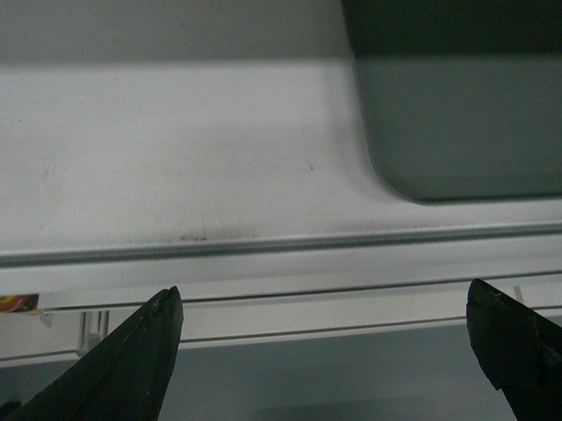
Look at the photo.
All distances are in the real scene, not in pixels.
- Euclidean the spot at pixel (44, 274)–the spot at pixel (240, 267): 11.0 cm
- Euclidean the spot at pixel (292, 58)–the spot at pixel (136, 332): 21.6 cm
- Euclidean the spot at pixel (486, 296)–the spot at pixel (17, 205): 23.9 cm
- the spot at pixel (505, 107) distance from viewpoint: 23.1 cm
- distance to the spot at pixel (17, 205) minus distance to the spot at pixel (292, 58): -3.8 cm
